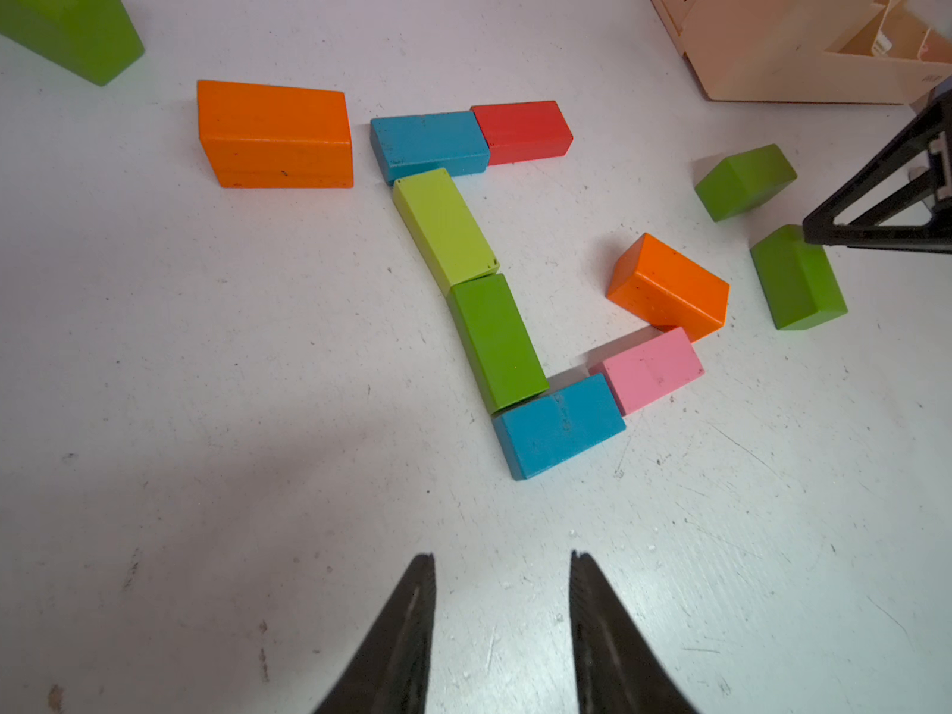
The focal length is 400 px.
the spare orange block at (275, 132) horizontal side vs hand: Left.
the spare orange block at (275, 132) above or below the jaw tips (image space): Above.
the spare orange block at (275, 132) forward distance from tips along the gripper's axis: 0.132 metres.
